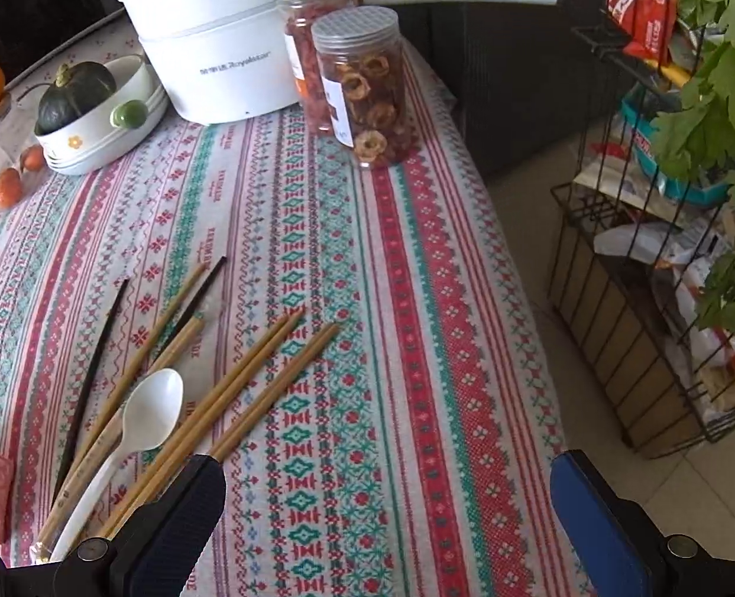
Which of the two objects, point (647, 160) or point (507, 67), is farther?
point (507, 67)

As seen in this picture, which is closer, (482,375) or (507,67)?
(482,375)

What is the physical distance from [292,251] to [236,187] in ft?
0.32

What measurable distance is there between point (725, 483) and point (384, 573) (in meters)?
0.54

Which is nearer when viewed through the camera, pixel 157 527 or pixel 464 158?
pixel 157 527

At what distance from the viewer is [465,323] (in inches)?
9.60

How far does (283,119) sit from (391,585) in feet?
1.30

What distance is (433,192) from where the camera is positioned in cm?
31.5

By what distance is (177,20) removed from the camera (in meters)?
0.29

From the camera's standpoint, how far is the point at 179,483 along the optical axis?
92 mm

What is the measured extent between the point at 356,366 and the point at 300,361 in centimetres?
3.3

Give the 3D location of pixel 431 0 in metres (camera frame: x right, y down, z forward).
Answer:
(0.059, -0.300, 0.361)

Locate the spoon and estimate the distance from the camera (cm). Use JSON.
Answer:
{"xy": [144, 414], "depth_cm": 23.2}

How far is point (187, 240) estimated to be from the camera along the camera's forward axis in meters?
0.33

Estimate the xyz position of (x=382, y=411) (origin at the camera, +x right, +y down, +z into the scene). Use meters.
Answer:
(0.008, 0.059, 0.226)

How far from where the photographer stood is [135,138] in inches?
16.12

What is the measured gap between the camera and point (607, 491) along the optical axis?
8.1 cm

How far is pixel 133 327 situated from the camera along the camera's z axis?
288 millimetres
